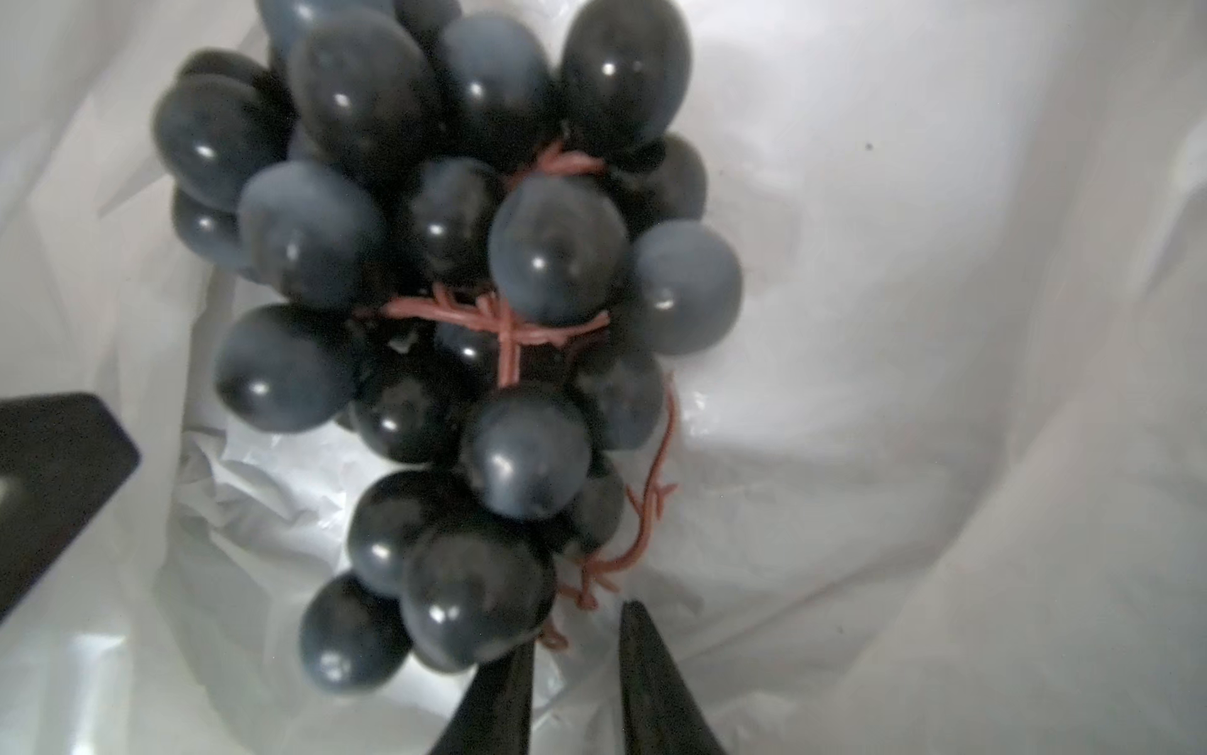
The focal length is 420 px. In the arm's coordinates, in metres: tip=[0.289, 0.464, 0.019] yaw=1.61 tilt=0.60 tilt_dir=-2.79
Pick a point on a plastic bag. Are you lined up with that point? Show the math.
Plastic bag: at (920, 575)
Going straight down, the gripper lands at: (576, 612)
Offset right in the picture ≈ 0.072 m
Offset up in the picture ≈ 0.011 m
Picture right, in the arm's axes = (cos(yaw), sin(yaw)) = (cos(1.61), sin(1.61)) = (-0.039, 0.999)
Picture up, in the arm's axes = (-sin(yaw), cos(yaw)) = (-0.999, -0.039)
Move = offset right · picture right + offset up · picture up = 0.072 · (-0.039, 0.999) + 0.011 · (-0.999, -0.039) = (-0.014, 0.071) m
Goal = tip + move = (0.289, 0.464) + (-0.014, 0.071) = (0.275, 0.535) m
Length of the move = √((-0.014)² + 0.071²) = 0.072 m
Lined up (within 0.02 m)? 0.072 ≥ 0.02, so no
